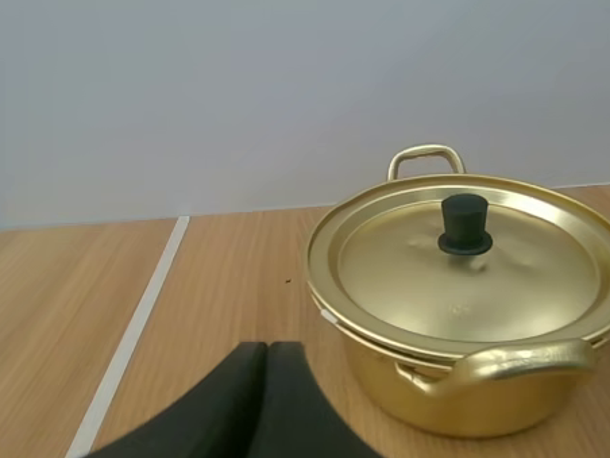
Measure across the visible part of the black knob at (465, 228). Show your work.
Actual size ≈ 3.1 cm
Edges: (465, 193), (465, 254)
Size in the image = 254 - 193 = 61 px
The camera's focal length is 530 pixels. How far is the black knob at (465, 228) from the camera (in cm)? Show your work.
Depth = focal length · actual size / size in the image = 530 · 3.1 / 61 = 26.9 cm
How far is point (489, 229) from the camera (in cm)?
29.1
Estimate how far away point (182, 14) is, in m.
0.400
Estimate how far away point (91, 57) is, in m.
0.418
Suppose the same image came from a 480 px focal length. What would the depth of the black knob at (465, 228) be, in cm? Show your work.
Depth = focal length · actual size / size in the image = 480 · 3.1 / 61 = 24.4 cm
